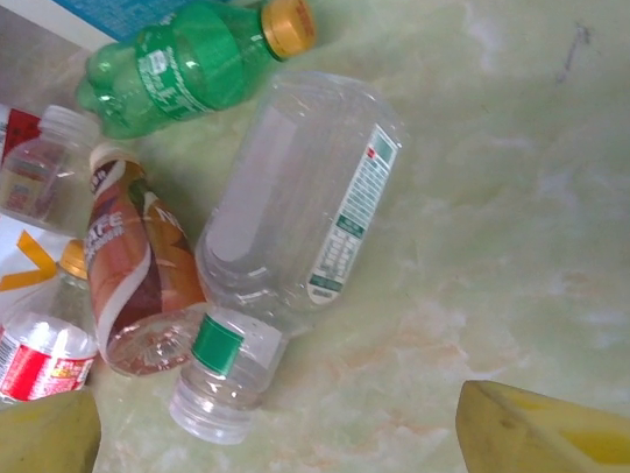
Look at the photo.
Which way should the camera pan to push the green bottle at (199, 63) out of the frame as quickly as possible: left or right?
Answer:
right
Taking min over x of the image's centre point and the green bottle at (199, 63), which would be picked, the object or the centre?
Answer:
the object
